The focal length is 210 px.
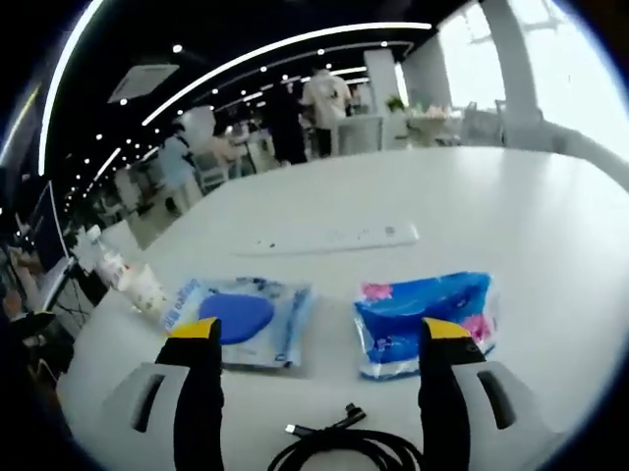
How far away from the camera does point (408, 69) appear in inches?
150.65

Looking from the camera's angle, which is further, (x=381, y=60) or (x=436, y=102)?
(x=381, y=60)

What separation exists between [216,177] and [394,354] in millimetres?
2927

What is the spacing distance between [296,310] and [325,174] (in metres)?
0.52

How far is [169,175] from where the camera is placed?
2.20 m

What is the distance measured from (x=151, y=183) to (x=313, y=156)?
4.01 m

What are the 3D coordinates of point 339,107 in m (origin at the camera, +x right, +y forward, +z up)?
(0.245, 2.121, 1.449)

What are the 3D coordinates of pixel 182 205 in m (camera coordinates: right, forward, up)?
(-1.984, 2.554, 0.375)

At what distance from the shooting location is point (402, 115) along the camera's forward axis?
2.64 m

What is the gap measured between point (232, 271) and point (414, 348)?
28.2cm

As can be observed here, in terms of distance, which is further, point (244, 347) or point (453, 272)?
point (453, 272)

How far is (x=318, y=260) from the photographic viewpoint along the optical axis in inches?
11.49

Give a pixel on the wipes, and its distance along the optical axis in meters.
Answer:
(242,319), 0.209 meters

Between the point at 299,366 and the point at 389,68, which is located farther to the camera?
the point at 389,68

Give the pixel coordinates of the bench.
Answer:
(530, 225)

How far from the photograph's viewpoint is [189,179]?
2340 mm

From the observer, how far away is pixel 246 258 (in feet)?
1.10

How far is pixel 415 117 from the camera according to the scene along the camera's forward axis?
242.6cm

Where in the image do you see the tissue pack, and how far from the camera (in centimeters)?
(424, 311), 14.6 centimeters

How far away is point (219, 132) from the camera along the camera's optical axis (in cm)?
256.5
